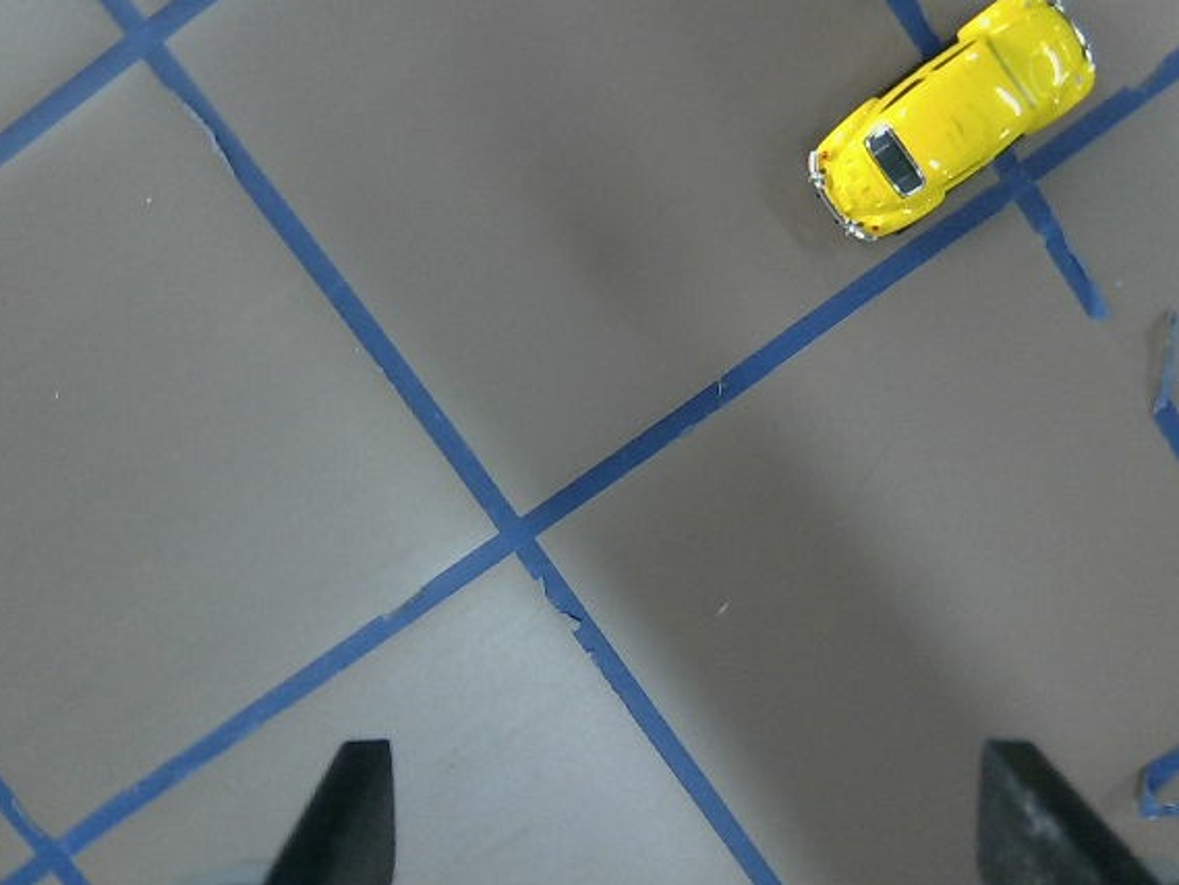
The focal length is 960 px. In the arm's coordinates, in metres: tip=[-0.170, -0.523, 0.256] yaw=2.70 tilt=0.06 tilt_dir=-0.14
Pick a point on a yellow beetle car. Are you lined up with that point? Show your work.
Yellow beetle car: pixel (1016, 71)
Spot straight below the gripper: (670, 472)
Offset right in the picture ≈ 0.132 m
Offset up in the picture ≈ 0.162 m
Picture right, in the arm's axes = (cos(yaw), sin(yaw)) = (cos(2.70), sin(2.70)) = (-0.904, 0.427)
Picture up, in the arm's axes = (-sin(yaw), cos(yaw)) = (-0.427, -0.904)
Move = offset right × picture right + offset up × picture up = 0.132 × (-0.904, 0.427) + 0.162 × (-0.427, -0.904) = (-0.189, -0.090) m
Target = tip + move = (-0.170, -0.523) + (-0.189, -0.090) = (-0.359, -0.613) m
Length of the move = √((-0.189)² + (-0.090)²) = 0.209 m
Lined up (within 0.02 m)? 0.209 ≥ 0.02, so no
